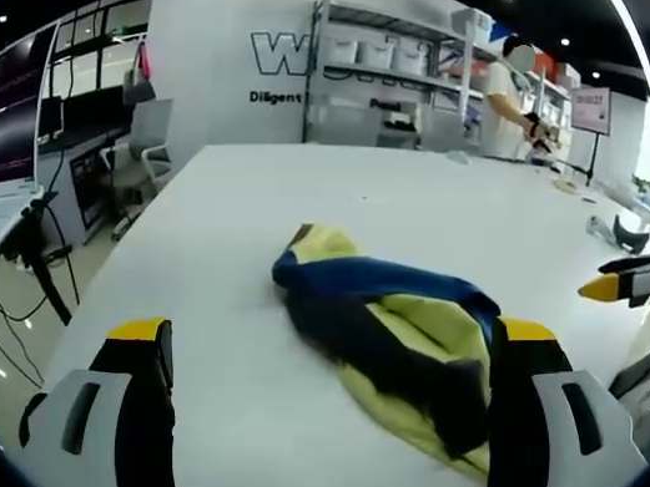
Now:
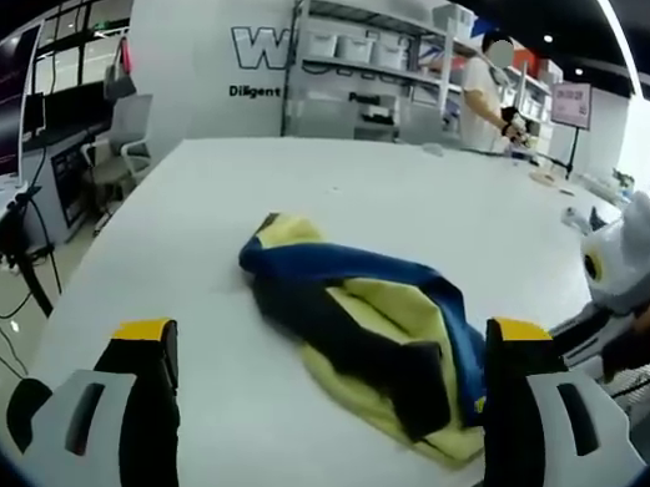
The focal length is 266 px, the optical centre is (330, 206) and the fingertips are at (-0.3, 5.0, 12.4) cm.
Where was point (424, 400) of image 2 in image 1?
[464, 418]
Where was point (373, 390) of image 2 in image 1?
[416, 410]
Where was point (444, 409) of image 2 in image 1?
[483, 426]
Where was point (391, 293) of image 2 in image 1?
[431, 309]
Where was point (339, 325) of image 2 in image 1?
[381, 344]
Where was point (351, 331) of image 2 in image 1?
[393, 350]
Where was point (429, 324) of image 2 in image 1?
[470, 341]
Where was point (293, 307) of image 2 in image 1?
[332, 324]
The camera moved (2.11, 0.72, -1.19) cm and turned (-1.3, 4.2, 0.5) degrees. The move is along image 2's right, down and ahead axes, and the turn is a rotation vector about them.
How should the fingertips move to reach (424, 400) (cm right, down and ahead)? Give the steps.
Match in image 1: (464, 418)
Lens distortion: too large to triangulate
Depth by eye ≈ 15.5 cm
Right of the camera ≈ 7.3 cm
Down from the camera ≈ 15.0 cm
Offset = (right, down, depth) − fingertips = (7.3, 15.0, 15.5) − (-0.3, 5.0, 12.4) = (7.6, 10.0, 3.1) cm
Would the fingertips close on that exact spot? no
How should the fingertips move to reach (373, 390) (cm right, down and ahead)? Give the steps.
Match in image 1: (416, 410)
Lens distortion: too large to triangulate
Depth by eye ≈ 17.8 cm
Right of the camera ≈ 3.5 cm
Down from the camera ≈ 15.2 cm
Offset = (right, down, depth) − fingertips = (3.5, 15.2, 17.8) − (-0.3, 5.0, 12.4) = (3.8, 10.2, 5.4) cm
Would the fingertips close on that exact spot? no
